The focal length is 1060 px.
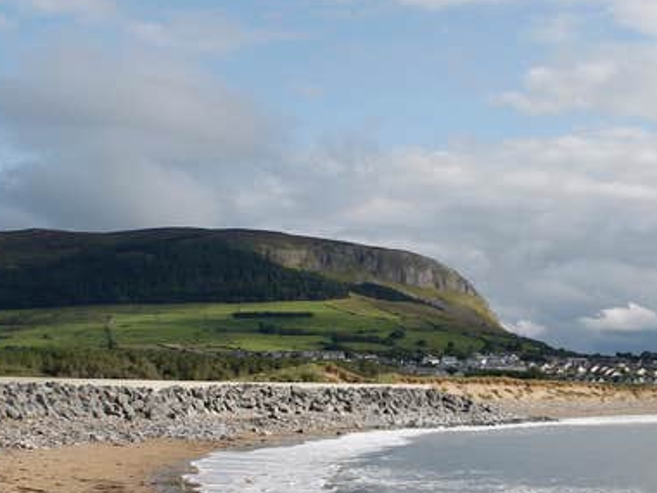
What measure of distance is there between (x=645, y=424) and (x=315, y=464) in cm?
4041

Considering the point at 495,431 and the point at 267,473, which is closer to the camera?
the point at 267,473

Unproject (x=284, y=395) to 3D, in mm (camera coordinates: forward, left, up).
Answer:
(61446, 2538, -8665)

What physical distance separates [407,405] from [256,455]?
33432 millimetres

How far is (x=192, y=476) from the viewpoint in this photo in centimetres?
2732

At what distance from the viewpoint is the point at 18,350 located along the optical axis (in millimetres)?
71372

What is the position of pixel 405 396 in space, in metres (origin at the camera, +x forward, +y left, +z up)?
(70.03, -5.13, -10.03)

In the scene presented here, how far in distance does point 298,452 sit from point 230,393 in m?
20.6

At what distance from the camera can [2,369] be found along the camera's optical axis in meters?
62.0

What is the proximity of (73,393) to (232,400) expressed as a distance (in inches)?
436

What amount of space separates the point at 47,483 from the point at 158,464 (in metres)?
7.09

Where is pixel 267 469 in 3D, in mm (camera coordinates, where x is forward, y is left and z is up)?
(30013, 1736, -6353)

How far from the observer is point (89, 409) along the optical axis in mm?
44825

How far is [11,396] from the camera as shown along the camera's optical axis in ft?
140

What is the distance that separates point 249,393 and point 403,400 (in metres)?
13.5

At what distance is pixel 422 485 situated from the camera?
87.9 ft

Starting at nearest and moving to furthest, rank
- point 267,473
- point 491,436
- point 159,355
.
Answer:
point 267,473, point 491,436, point 159,355

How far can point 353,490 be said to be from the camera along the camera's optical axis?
25095mm

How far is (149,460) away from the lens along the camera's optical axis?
31282 mm

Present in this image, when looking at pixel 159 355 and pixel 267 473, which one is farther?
pixel 159 355

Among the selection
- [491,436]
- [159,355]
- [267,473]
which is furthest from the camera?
[159,355]

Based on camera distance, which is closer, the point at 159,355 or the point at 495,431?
the point at 495,431

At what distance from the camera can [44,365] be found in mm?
65260
